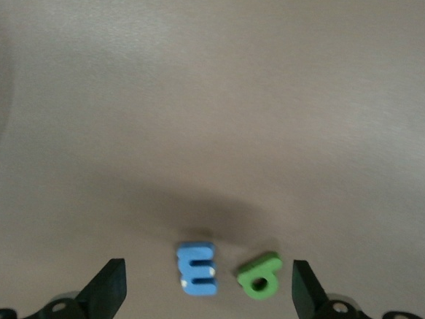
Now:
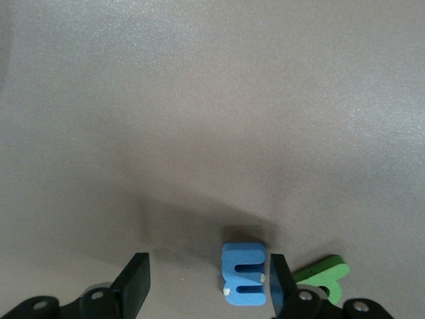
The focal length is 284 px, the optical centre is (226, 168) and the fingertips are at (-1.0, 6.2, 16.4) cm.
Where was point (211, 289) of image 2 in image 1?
[170, 280]
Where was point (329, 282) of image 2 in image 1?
[266, 274]
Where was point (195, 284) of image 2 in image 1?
[157, 276]
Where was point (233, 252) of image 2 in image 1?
[187, 249]
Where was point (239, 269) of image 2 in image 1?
[192, 264]
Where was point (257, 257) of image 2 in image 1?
[207, 253]
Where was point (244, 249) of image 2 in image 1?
[196, 246]
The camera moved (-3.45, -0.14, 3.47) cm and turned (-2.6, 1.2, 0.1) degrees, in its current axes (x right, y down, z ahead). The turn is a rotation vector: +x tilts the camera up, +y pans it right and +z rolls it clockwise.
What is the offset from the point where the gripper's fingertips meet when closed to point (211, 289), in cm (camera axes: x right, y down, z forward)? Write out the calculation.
In image 1: (170, 280)
Lens distortion: small
Without the rotation = (170, 280) rotated by (2.6, -1.2, -0.1) degrees = (165, 266)
Parallax in x = 165 - 211 = -46 px
Pixels from centre = 165 - 226 = -61 px
Depth = (focal length * move right - pixels from centre * move ahead) / parallax = (284 * (-3.45) - (-61) * 3.47) / (-46) = (-979.8 - (-211.67)) / (-46) = -768.13 / (-46) = 16.7 cm
Right of the camera = (x - centre x) * depth / focal length = (211 - 226) * 16.7 / 284 = -0.9 cm
Down from the camera = (y - centre y) * depth / focal length = (289 - 168) * 16.7 / 284 = 7.1 cm
From the fingertips = (right, down, depth) - fingertips = (-0.9, 7.1, 16.7) - (-1.0, 6.2, 16.4) = (0.1, 0.9, 0.3) cm
Would closing now pinch that exact spot? yes
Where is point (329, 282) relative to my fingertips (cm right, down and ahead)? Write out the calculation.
In image 1: (266, 274)
Lens distortion: small
Without the rotation = (266, 274) rotated by (2.6, -1.2, -0.1) degrees = (260, 259)
Parallax in x = 260 - 329 = -69 px
Pixels from centre = 260 - 226 = 34 px
Depth = (focal length * move right - pixels from centre * move ahead) / parallax = (284 * (-3.45) - 34 * 3.47) / (-69) = (-979.8 - 117.98) / (-69) = -1097.78 / (-69) = 15.9 cm
Right of the camera = (x - centre x) * depth / focal length = (329 - 226) * 15.9 / 284 = 5.8 cm
Down from the camera = (y - centre y) * depth / focal length = (282 - 168) * 15.9 / 284 = 6.4 cm
From the fingertips = (right, down, depth) - fingertips = (5.8, 6.4, 15.9) - (-1.0, 6.2, 16.4) = (6.8, 0.2, -0.5) cm
Would closing now pinch that exact spot? no
